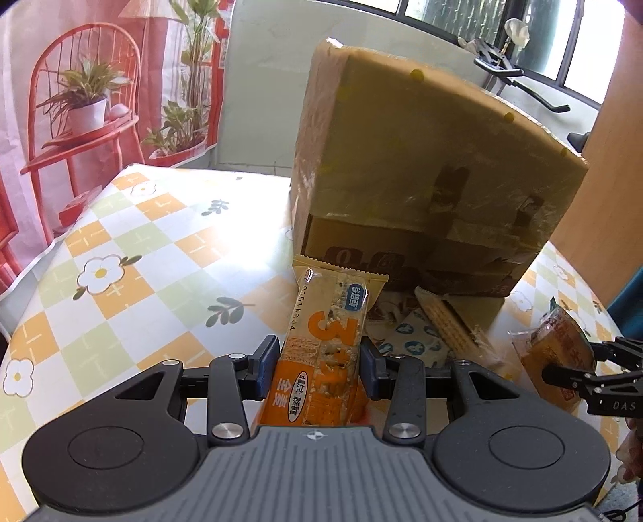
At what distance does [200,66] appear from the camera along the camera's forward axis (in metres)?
0.925

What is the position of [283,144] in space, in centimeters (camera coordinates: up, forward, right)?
(72.7, 158.6, -20.4)

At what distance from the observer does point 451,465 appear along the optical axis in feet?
0.152

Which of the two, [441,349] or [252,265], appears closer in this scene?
[441,349]

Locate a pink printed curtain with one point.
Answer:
[80,100]

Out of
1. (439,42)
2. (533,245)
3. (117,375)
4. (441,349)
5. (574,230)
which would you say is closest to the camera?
(117,375)

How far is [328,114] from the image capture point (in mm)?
189

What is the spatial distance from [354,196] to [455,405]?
183 millimetres

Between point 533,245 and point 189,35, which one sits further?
point 189,35

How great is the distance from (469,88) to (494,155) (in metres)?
0.063

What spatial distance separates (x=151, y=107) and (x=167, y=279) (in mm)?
908

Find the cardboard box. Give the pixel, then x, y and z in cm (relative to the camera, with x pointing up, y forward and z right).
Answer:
(421, 160), at (8.6, 21.0, 7.8)

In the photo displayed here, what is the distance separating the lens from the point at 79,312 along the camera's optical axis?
0.685ft

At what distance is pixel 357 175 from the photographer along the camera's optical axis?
217 mm

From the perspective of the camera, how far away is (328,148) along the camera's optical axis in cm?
20.2

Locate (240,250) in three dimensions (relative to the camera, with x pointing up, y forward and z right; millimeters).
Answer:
(24, 316, -85)

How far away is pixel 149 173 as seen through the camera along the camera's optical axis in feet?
1.354

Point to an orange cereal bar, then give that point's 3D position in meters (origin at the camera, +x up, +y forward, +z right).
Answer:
(327,345), at (-0.032, 0.131, 0.004)

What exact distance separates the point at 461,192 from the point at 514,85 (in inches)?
59.45

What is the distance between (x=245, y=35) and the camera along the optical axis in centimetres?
111.9
